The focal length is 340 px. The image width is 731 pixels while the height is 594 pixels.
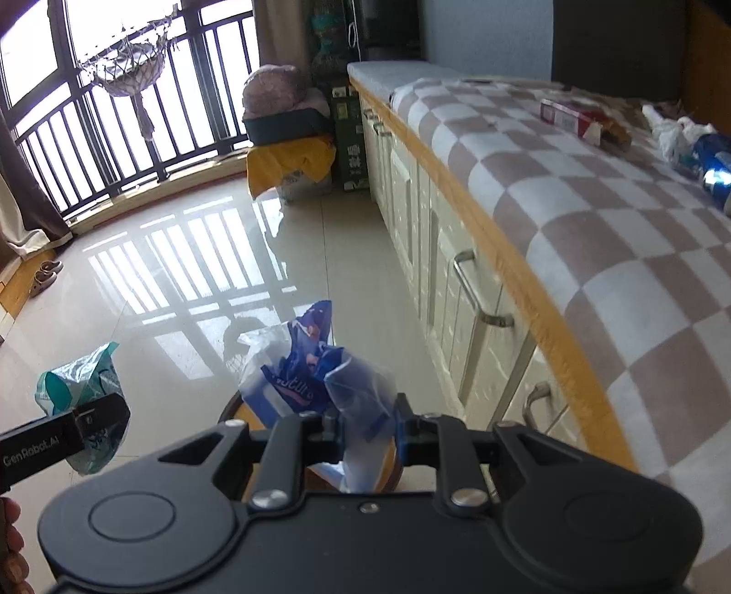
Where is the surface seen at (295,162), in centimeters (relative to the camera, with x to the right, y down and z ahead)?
(-28.7, -56.8, 114.1)

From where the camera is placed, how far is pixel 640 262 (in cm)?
11.6

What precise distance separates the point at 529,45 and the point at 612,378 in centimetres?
54.1

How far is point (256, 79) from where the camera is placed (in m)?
0.968

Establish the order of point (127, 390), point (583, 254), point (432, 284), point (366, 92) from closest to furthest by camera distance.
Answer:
point (583, 254) < point (432, 284) < point (366, 92) < point (127, 390)

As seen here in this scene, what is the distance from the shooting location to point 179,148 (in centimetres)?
155.6

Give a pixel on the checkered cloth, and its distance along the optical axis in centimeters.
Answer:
(594, 238), 13.0 centimeters

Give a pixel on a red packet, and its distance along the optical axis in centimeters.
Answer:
(575, 121), 23.1 centimeters

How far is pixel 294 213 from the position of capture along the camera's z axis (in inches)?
50.60

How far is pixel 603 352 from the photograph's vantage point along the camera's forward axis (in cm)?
10.9

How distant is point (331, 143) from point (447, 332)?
0.988 meters

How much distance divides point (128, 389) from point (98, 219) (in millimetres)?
1616

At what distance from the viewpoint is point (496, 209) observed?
18.2 cm

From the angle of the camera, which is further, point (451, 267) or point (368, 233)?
point (368, 233)

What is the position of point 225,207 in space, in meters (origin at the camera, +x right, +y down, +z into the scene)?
(-0.696, -0.514, 1.428)

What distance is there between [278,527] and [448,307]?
442 mm

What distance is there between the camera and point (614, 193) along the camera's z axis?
15.9 centimetres

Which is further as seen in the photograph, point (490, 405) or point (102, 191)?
point (102, 191)

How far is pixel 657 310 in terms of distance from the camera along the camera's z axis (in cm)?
9.8

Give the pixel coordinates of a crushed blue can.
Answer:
[712, 168]
